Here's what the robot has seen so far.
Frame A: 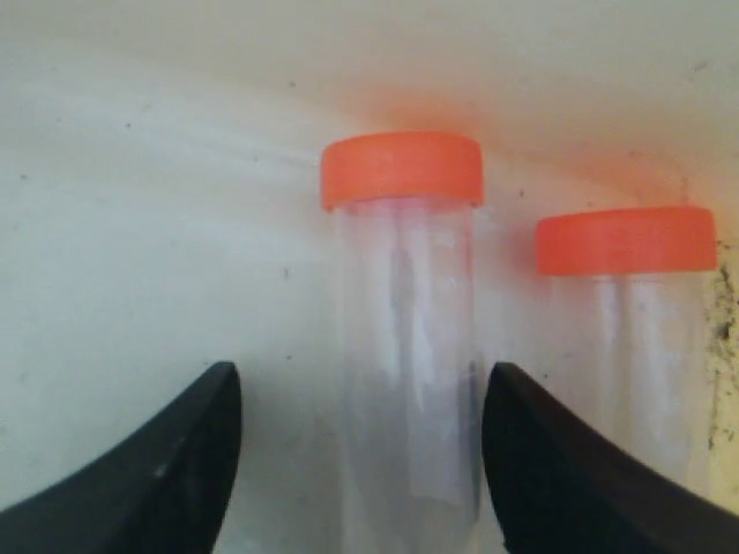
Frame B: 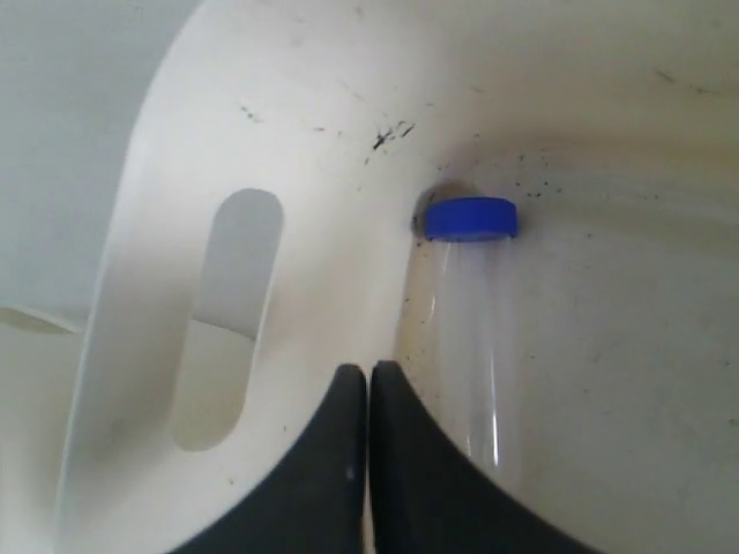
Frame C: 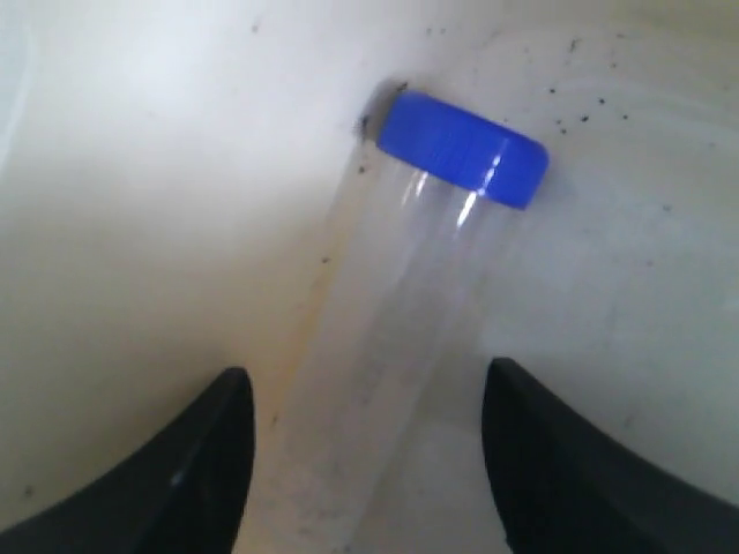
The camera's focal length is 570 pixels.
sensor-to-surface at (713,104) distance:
10.9 centimetres.
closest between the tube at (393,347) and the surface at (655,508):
The surface at (655,508).
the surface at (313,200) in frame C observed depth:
11.7 centimetres.
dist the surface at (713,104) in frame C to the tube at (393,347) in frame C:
8.1 centimetres.
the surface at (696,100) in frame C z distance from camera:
11.0 centimetres.
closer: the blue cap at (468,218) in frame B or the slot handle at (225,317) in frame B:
The blue cap.
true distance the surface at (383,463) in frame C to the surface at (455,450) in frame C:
1.7 centimetres.
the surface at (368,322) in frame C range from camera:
13.1 centimetres.
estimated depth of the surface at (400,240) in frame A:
12.1 centimetres.
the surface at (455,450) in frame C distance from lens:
13.0 centimetres.
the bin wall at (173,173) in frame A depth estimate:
12.9 centimetres.
